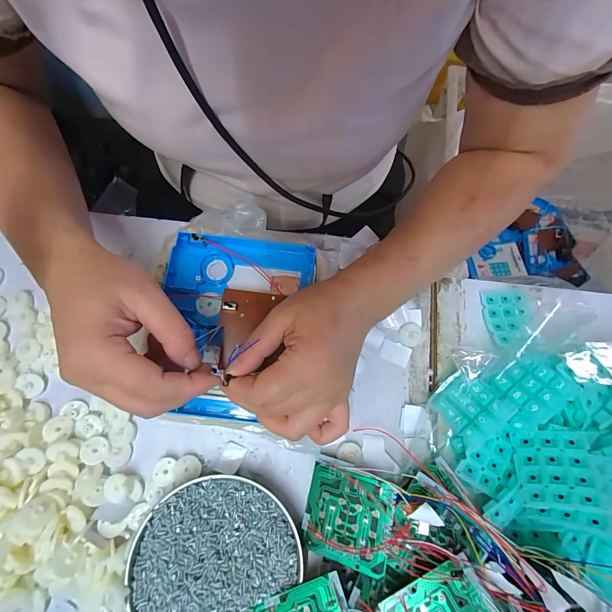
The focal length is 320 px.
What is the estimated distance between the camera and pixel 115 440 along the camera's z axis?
0.961 feet

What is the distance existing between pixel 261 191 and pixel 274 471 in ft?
0.95

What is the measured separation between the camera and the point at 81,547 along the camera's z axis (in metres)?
0.26

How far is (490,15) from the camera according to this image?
0.652 feet

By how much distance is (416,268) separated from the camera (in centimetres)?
25.5

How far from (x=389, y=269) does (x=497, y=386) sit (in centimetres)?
14.8

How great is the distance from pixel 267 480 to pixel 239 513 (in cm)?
3.6

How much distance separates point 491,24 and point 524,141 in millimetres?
96

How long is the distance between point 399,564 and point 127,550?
0.22 metres

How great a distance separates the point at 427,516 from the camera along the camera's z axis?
24.1cm

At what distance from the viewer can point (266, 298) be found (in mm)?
294

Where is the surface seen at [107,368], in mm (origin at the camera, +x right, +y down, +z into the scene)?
(-113, 35, 183)

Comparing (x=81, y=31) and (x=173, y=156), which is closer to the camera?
(x=81, y=31)

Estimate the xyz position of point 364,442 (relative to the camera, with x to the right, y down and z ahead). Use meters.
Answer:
(0.055, 0.128, 0.303)

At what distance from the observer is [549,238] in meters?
1.01

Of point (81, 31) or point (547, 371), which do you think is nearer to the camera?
point (81, 31)

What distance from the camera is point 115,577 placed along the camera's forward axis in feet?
0.84

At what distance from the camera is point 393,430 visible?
1.003 ft

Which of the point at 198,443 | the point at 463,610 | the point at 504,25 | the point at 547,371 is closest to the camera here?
the point at 504,25

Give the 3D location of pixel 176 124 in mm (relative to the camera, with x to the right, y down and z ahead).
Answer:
(-95, -134, 237)

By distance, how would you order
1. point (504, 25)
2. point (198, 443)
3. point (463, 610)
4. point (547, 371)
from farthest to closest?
point (198, 443), point (547, 371), point (463, 610), point (504, 25)

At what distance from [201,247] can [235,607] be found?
0.30 m

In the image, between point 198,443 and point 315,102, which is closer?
point 315,102
